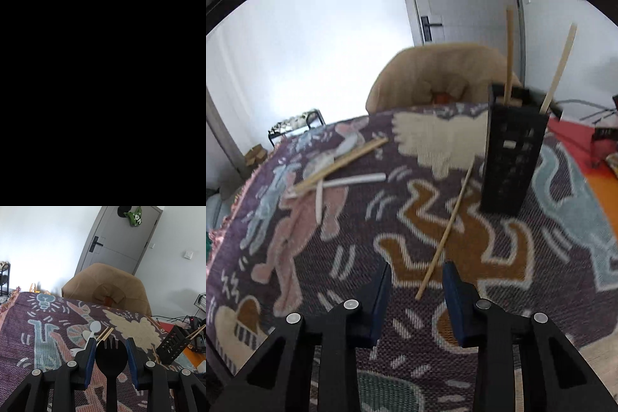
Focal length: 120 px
The segment joining the black spork at [110, 361] and the surface at [172, 233] has a length of 67in.
From where the picture was taken, the black spork at [110, 361] is about 4in away.
Measured from the camera, the farther of the surface at [21, 259] and the surface at [196, 313] is the surface at [21, 259].
Going straight from the surface at [196, 313] to the surface at [34, 233] covers 80in.
The surface at [172, 233] is at a depth of 45in.
Looking through the camera, the surface at [34, 233] is about 46in away.
